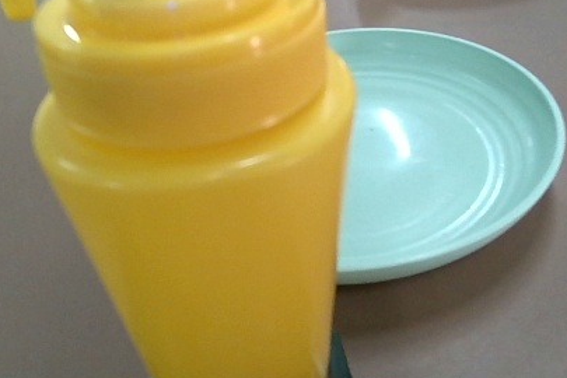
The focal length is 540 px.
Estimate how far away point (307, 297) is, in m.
0.079
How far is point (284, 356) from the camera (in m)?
0.084
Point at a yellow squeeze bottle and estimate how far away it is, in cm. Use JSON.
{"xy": [193, 118], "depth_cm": 5.9}
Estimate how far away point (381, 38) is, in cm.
33.3
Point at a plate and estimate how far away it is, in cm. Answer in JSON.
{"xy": [458, 136], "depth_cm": 27.5}
